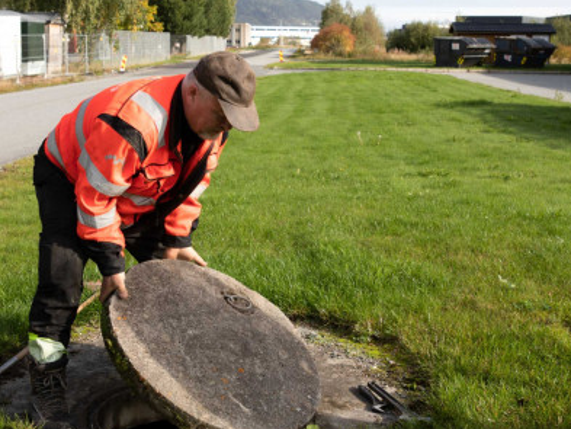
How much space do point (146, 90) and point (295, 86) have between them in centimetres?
2634

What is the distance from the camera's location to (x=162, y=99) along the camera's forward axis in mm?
3198

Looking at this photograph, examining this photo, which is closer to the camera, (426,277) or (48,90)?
(426,277)

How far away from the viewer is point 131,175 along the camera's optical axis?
314 cm

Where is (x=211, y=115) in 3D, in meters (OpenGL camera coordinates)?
(-0.31, 0.41, -3.14)

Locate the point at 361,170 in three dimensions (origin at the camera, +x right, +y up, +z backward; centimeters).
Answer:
(105, 61, -1060)

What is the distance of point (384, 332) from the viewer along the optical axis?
15.5 feet

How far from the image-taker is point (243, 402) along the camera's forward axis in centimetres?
338

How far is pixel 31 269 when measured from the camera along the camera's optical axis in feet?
18.5

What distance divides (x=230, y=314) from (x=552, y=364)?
5.83ft

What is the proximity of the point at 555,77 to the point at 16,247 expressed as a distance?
33.4 m

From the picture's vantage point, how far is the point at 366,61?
176ft

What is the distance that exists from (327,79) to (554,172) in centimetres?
2330

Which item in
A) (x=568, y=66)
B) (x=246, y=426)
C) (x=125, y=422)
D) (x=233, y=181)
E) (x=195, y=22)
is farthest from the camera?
(x=195, y=22)

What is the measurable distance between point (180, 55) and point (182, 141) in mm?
64502

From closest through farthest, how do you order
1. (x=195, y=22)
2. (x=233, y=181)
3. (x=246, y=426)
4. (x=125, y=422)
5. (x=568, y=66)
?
(x=246, y=426) < (x=125, y=422) < (x=233, y=181) < (x=568, y=66) < (x=195, y=22)

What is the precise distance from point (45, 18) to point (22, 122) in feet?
70.2

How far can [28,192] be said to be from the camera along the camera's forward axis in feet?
29.7

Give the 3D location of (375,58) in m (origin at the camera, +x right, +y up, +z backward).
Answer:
(6.86, 11.87, -57.79)

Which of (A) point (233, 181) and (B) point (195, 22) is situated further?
(B) point (195, 22)

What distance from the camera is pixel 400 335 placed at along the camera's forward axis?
4.62 meters

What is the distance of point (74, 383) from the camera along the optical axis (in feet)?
12.9

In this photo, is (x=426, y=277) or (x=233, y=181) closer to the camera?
(x=426, y=277)
